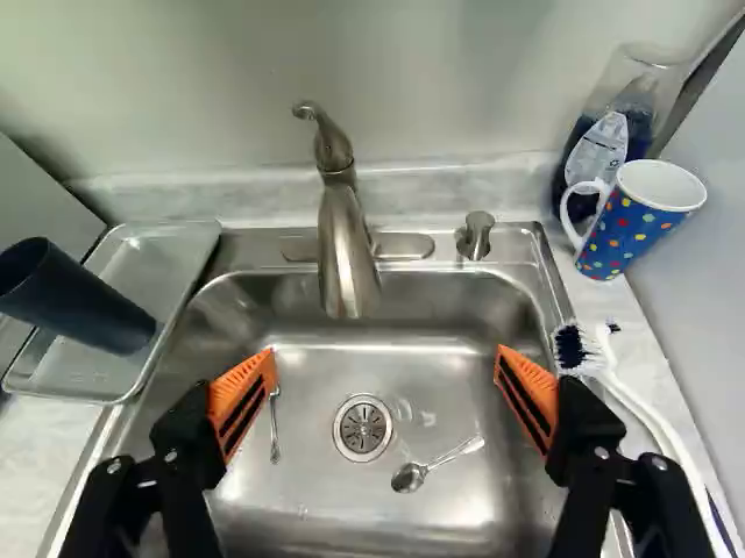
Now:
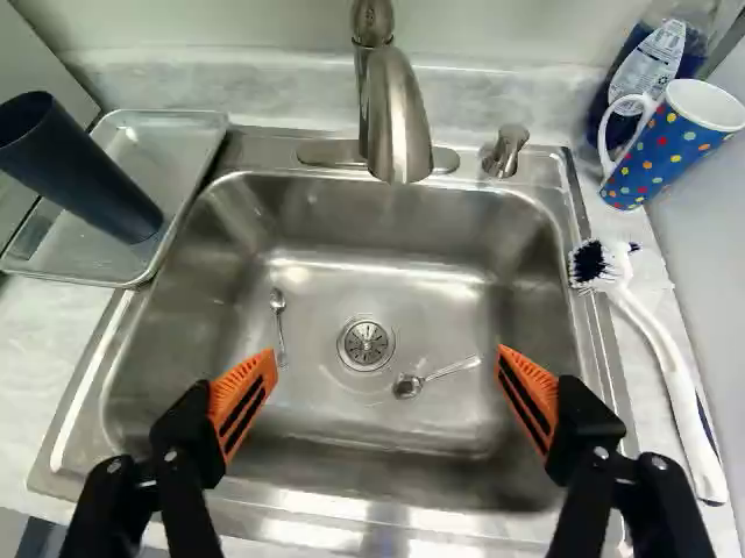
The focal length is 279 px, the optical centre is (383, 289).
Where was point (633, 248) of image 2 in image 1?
[613, 329]
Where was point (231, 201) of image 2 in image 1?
[220, 301]
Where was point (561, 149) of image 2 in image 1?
[532, 224]
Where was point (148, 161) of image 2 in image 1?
[148, 268]
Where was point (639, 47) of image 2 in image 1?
[585, 136]
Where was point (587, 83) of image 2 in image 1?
[543, 167]
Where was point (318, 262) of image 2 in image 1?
[310, 343]
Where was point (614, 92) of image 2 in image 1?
[569, 175]
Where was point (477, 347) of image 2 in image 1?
[478, 424]
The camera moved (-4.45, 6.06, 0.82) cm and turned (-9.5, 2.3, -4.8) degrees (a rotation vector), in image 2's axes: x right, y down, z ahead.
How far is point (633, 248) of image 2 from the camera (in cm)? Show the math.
Match in image 1: (613, 329)
Lens distortion: small
Corrected for the turn = (613, 329) rotated by (9.5, -2.3, 4.8) degrees = (590, 300)
Parallax in y = 300 − 248 = 52 px
Pixels from centre = 300 − 289 = 11 px
Depth = (focal length × move down − pixels from centre × move ahead) ÷ parallax = (279 × 6.06 − 11 × 0.82) ÷ 52 = (1690.74 − 9.02) ÷ 52 = 1681.72 ÷ 52 = 32.3 cm
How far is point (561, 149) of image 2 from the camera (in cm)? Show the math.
Match in image 1: (532, 224)
Lens distortion: small
Corrected for the turn = (532, 224) rotated by (9.5, -2.3, 4.8) degrees = (532, 188)
Parallax in y = 188 − 149 = 39 px
Pixels from centre = 188 − 289 = -101 px
Depth = (focal length × move down − pixels from centre × move ahead) ÷ parallax = (279 × 6.06 − (-101) × 0.82) ÷ 39 = (1690.74 − (-82.82)) ÷ 39 = 1773.56 ÷ 39 = 45.5 cm
